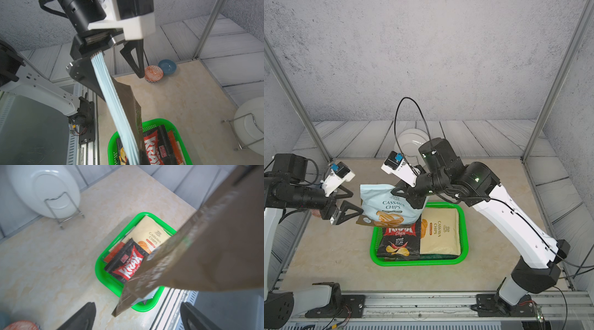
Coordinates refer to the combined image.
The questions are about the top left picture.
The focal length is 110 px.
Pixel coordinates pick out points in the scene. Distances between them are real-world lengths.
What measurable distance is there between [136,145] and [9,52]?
1.117ft

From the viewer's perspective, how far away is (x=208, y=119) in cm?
47.8

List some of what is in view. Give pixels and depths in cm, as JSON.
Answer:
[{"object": "blue bowl", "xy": [167, 67], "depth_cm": 67.3}, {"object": "red-patterned bowl", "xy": [152, 73], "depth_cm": 62.4}]

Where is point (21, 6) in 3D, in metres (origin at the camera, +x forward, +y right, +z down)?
(0.470, -0.427, -0.274)

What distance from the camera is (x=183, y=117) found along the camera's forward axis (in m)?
0.50

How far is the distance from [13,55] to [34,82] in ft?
0.23

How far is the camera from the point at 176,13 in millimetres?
576

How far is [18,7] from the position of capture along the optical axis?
1.545 ft

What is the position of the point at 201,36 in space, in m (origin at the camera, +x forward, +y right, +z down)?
(0.653, 0.421, -0.258)

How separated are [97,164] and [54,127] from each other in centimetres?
27.5

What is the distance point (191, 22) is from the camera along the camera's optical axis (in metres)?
0.61

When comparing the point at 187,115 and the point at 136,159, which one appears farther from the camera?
the point at 187,115

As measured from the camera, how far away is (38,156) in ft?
1.51

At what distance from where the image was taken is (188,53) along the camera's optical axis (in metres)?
0.73

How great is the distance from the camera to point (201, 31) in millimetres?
651

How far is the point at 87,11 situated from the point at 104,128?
462mm

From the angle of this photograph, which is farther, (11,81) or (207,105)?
(207,105)

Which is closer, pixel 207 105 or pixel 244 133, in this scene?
pixel 244 133
